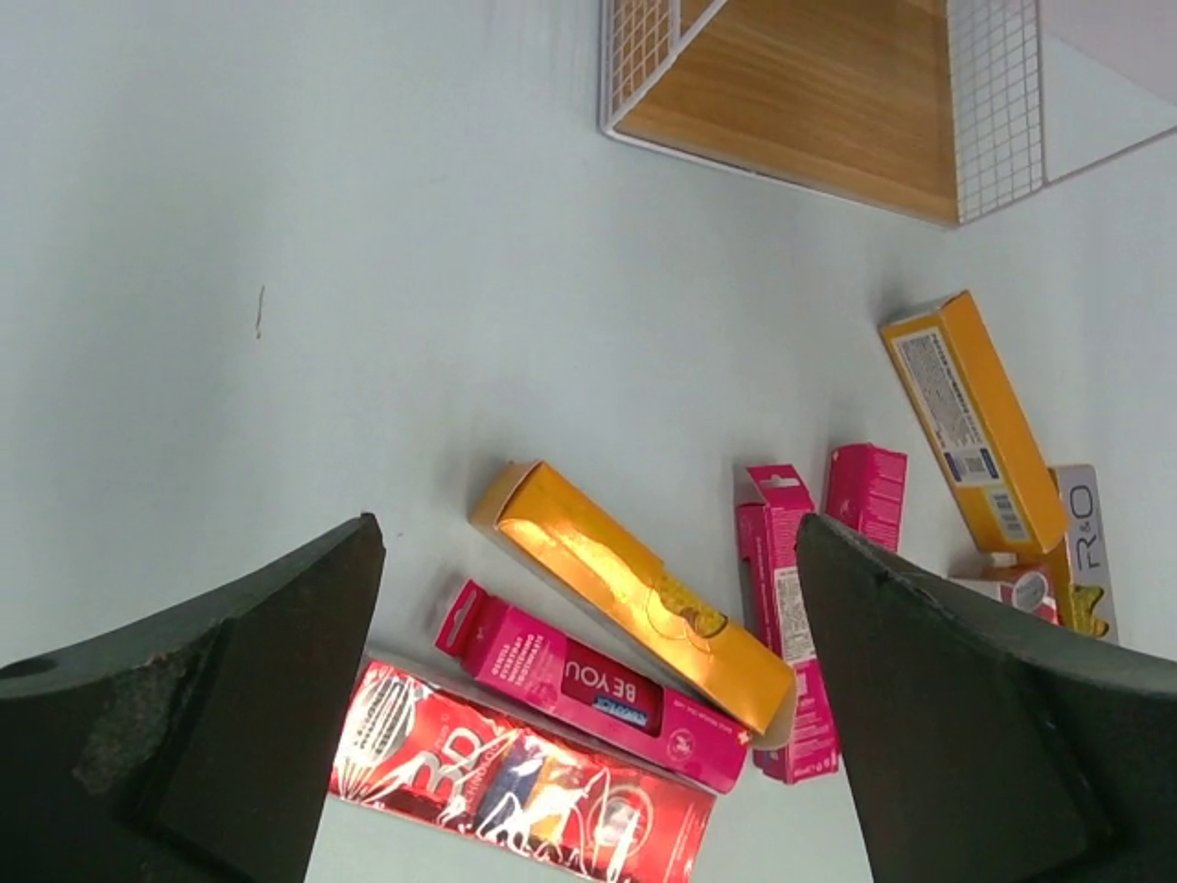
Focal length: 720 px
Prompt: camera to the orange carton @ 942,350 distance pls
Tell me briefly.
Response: Depth: 48cm.

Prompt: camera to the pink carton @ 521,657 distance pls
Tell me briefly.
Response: Depth: 34cm.

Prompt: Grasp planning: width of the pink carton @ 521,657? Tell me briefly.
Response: About 4cm.

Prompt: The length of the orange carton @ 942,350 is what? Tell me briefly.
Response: Best guess, 19cm.

